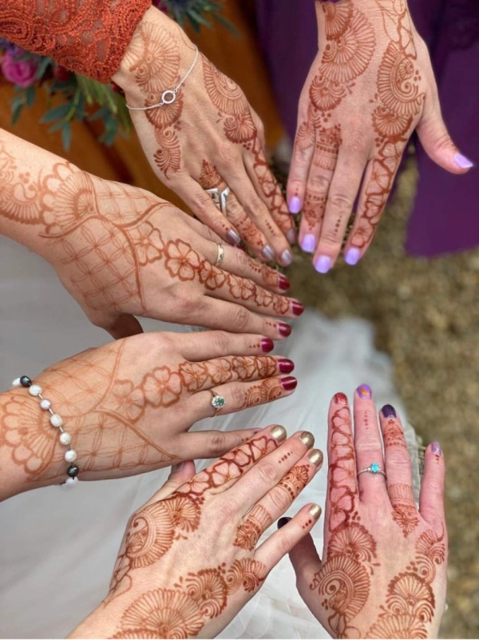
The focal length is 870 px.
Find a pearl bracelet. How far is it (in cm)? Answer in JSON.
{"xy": [54, 423], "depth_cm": 44.1}
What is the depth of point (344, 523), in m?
0.456
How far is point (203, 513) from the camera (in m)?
0.443
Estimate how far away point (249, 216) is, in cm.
51.3
